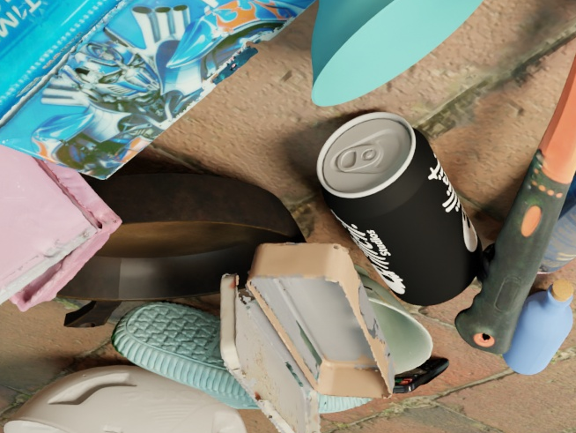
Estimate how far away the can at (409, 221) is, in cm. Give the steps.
Opposite edges: (346, 121), (448, 300)
Actual size ≈ 14.8 cm
Size in the image = √((448 − 346)² + (300 − 121)²) = 206 px
Focal length ≈ 810 px
Distance from the camera = focal length × actual size ÷ size in the image = 810 × 14.8 ÷ 206 = 58.2 cm
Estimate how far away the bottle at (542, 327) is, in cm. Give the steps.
Opposite edges: (563, 279), (523, 374)
Actual size ≈ 9.2 cm
Size in the image = √((563 − 523)² + (374 − 279)²) = 103 px
Distance from the camera = focal length × actual size ÷ size in the image = 810 × 9.2 ÷ 103 = 72.3 cm
